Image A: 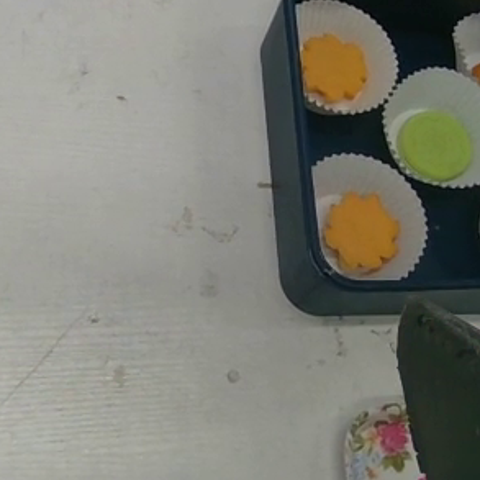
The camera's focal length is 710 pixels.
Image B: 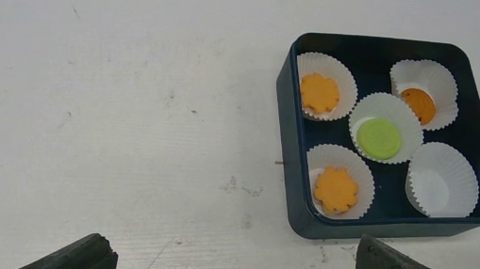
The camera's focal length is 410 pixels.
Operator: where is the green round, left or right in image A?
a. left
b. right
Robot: b
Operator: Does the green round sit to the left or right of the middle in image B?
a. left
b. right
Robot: b
